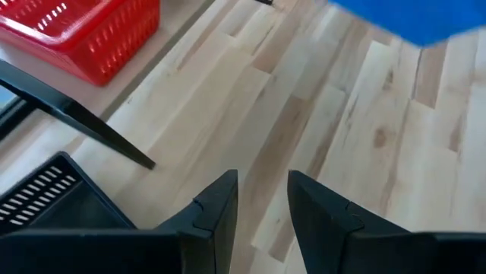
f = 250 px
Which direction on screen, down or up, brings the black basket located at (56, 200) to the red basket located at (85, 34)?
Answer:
up
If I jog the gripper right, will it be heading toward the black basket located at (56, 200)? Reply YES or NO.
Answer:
NO
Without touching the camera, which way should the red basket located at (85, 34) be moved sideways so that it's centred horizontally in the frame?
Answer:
right
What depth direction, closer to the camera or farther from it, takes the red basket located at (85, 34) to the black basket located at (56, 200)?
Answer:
farther
